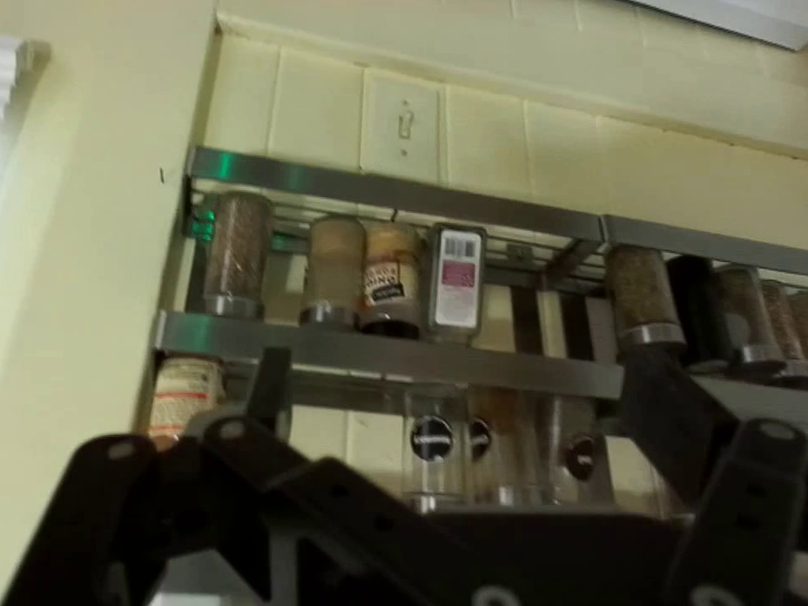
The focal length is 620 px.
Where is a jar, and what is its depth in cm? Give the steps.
Position in the image: (234, 262)
Edges: (210, 251), (265, 257)
Span in the image = sqrt((265 - 210)^2 + (257 - 251)^2) = 55 px
True span ≈ 3.9 cm
Distance = focal length * true span / span in the image = 620 * 3.9 / 55 = 44.0 cm
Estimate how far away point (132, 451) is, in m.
0.107
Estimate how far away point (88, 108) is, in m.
0.506
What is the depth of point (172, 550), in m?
0.118
